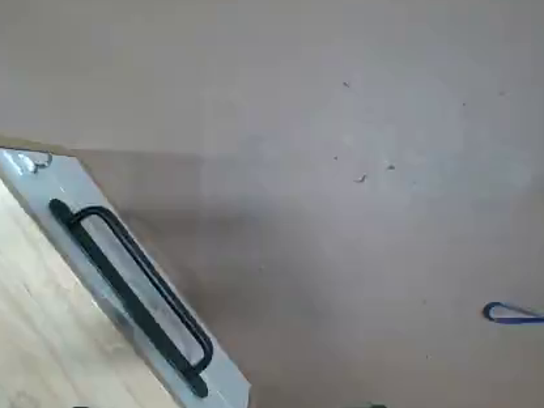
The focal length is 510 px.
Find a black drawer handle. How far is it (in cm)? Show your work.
Pixel: (190, 372)
Endpoints: (80, 209), (203, 370)
Apparent size = sqrt((203 - 80)**2 + (370 - 209)**2) = 203 px
Actual size ~ 17.2 cm
Distance = focal length * actual size / apparent size = 510 * 17.2 / 203 = 43.2 cm
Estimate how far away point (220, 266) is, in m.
0.578
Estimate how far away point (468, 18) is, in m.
0.530
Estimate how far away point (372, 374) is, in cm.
59.4
